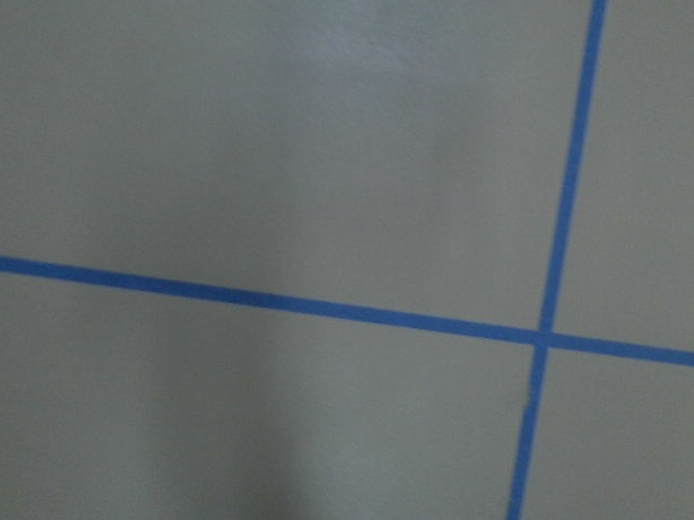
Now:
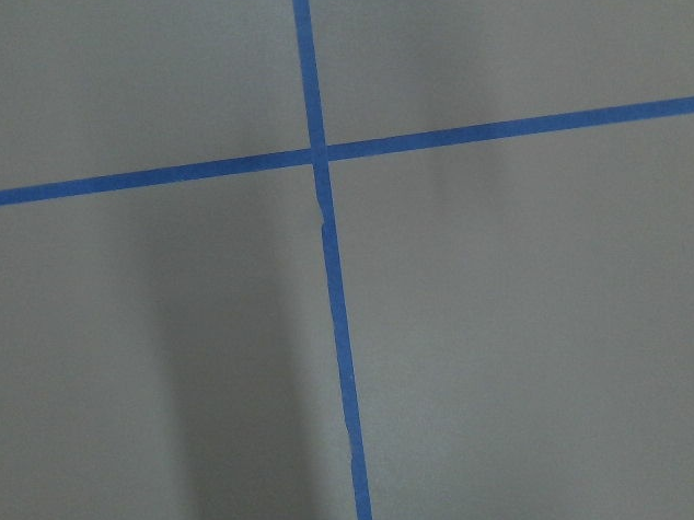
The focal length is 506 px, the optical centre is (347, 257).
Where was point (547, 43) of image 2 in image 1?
out of view
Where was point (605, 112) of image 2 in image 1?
out of view
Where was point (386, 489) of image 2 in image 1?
out of view
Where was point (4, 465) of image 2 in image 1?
out of view
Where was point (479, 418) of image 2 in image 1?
out of view
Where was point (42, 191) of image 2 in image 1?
[281, 307]
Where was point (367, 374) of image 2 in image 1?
out of view
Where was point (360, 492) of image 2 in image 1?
out of view
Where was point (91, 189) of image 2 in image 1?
[331, 319]
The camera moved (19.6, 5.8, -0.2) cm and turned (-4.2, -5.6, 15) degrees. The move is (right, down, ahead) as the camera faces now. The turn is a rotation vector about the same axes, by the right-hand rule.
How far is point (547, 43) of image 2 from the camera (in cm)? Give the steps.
Match in image 1: out of view, so can't triangulate
Estimated depth ≈ 31.5 cm
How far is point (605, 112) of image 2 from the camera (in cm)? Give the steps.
Match in image 1: out of view, so can't triangulate
Estimated depth ≈ 31.6 cm
